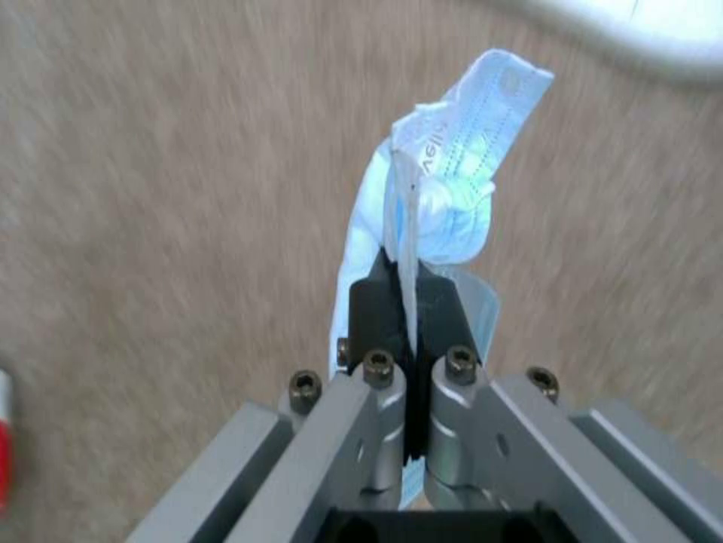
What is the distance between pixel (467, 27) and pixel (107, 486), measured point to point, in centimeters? It comes to 34.8 centimeters.
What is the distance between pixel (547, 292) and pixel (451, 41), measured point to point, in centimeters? It comes to 15.7 centimeters.
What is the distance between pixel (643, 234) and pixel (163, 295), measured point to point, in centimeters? It comes to 33.6 centimeters.
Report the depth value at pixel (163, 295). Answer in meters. It's about 0.252 meters away.
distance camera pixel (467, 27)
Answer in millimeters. Around 279 millimeters.
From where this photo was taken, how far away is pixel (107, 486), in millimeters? It's 234 millimeters away.
